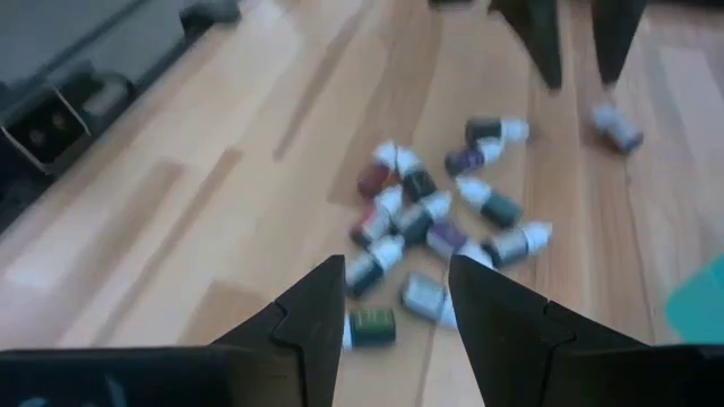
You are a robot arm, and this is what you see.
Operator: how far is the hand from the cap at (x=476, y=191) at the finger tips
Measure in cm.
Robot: Approx. 15 cm.
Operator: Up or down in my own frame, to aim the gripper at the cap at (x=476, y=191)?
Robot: Down.
